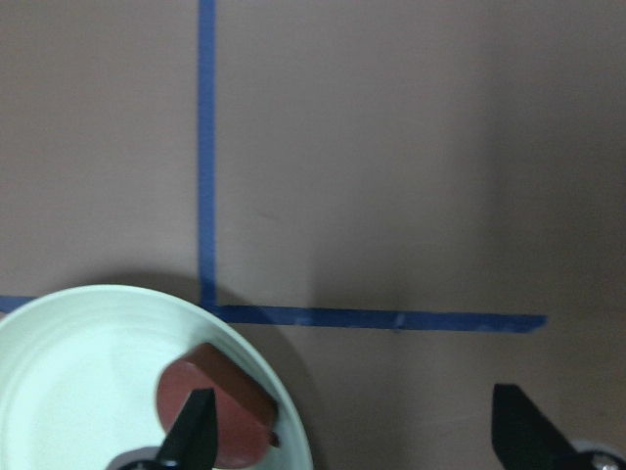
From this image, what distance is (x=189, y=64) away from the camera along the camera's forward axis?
0.833 ft

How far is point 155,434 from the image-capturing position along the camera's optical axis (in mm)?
254

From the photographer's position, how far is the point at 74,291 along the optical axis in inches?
9.04

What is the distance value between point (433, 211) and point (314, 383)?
0.116 meters

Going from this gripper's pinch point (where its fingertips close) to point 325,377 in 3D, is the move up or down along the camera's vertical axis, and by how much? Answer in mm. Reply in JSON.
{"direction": "down", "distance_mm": 21}

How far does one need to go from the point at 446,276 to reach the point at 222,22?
18.8 cm

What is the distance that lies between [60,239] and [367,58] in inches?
7.92

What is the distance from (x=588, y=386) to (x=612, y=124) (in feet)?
0.464

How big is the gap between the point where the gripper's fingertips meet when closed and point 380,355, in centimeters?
9.4

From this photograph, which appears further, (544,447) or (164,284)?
(164,284)

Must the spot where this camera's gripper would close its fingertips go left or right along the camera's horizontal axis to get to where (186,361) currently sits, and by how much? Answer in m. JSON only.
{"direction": "left", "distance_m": 0.075}

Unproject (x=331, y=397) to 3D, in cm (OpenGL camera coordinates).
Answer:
(0.9, -8.9, -25.3)

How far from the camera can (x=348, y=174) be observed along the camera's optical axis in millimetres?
251

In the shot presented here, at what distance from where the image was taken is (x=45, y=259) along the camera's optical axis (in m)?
0.260

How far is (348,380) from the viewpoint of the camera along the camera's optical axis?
0.827ft

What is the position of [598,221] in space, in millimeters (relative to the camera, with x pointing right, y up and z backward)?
(152, 8, -244)

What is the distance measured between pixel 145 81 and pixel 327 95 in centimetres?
10.3

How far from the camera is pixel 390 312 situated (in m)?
0.250

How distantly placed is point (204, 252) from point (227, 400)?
0.083 metres

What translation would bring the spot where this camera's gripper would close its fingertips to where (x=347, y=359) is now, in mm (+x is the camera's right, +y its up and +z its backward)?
(5, -11, -92)

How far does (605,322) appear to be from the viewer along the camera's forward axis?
0.800 feet

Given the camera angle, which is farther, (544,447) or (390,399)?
(390,399)

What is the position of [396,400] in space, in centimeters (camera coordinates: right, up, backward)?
(4.5, -9.1, -25.1)

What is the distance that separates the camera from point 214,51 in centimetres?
25.3
